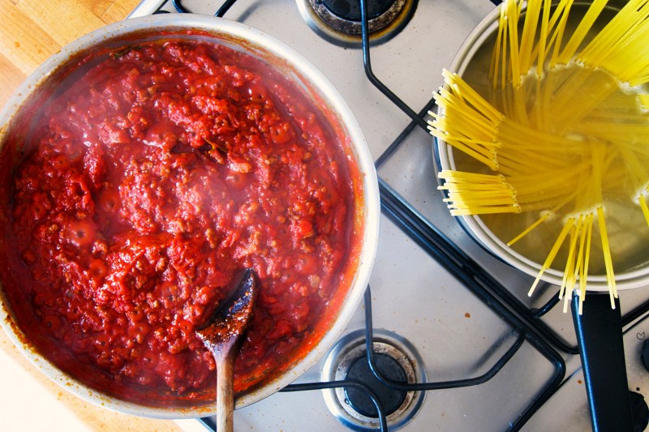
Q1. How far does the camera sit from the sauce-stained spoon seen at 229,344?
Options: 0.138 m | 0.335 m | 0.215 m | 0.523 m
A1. 0.523 m

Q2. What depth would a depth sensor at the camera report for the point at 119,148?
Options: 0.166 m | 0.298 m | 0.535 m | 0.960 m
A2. 0.535 m

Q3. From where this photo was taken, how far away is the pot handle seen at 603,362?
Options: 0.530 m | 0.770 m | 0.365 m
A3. 0.530 m

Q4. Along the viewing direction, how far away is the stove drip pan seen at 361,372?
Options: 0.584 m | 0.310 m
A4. 0.584 m

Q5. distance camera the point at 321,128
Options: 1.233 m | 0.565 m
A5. 0.565 m

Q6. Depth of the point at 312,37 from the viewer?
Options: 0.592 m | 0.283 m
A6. 0.592 m

